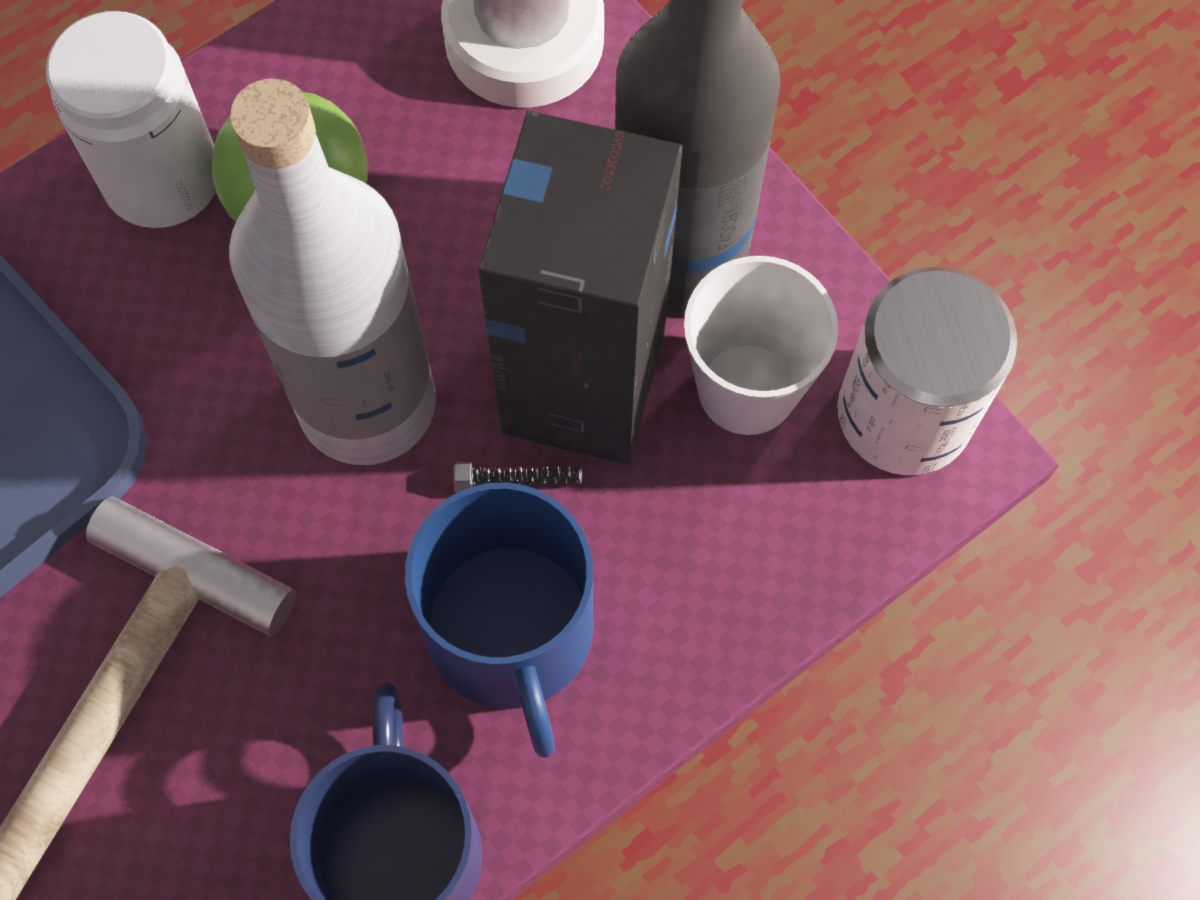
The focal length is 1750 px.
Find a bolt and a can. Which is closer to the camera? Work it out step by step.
Bolt: at (514, 475), depth ≈ 92.9 cm
Can: at (925, 369), depth ≈ 84.4 cm
Compare the depths: 84.4 < 92.9
Closer: can
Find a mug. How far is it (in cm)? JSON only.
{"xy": [504, 598], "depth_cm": 91.4}
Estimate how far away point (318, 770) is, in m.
0.888
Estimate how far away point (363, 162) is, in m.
0.952
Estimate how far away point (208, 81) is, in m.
1.023
